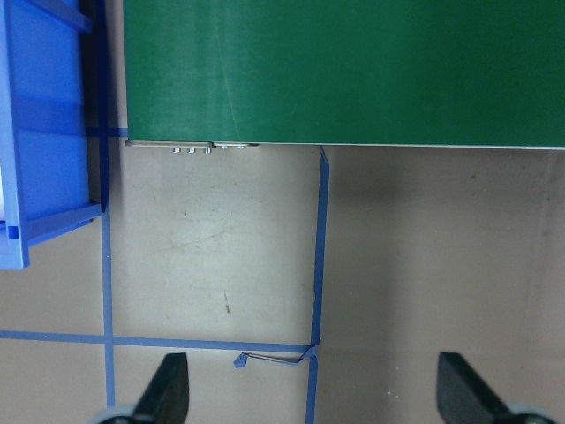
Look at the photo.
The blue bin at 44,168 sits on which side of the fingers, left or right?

left

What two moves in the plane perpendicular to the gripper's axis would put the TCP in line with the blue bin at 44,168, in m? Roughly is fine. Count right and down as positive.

-0.23, -0.07

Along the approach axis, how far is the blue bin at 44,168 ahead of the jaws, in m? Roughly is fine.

0.21

